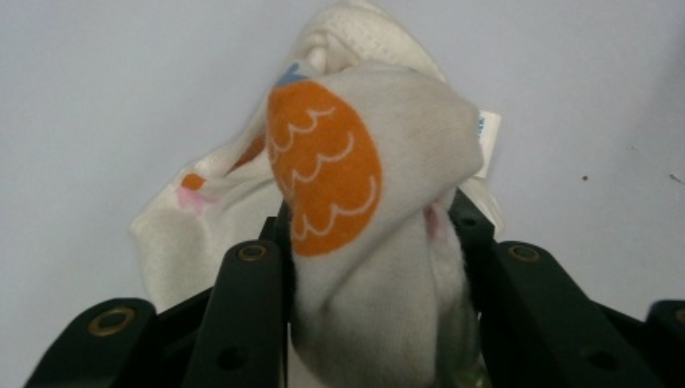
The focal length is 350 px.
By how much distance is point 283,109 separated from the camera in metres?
0.072

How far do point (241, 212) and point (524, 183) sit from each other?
0.102 metres

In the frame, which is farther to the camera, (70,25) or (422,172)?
(70,25)

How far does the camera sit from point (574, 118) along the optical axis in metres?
0.135

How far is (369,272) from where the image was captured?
0.218 feet

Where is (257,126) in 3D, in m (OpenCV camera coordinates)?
(-0.032, -0.025, 0.130)

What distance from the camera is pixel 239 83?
13.4 centimetres

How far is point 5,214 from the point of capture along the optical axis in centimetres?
12.5

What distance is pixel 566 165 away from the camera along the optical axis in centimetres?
13.2

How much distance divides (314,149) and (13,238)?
127mm

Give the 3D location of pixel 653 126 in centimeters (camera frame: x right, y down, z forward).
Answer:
(12.1, -2.6, 13.5)

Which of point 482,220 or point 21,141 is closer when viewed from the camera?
point 482,220

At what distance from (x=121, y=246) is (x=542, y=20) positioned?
183 millimetres

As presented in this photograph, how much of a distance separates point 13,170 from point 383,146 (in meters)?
0.142

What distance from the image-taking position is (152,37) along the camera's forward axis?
0.136 m

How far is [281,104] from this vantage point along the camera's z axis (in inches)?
2.87

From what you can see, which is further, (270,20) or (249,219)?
(270,20)

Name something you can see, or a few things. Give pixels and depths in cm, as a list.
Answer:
- bunched cloth (364, 210): 6.4 cm
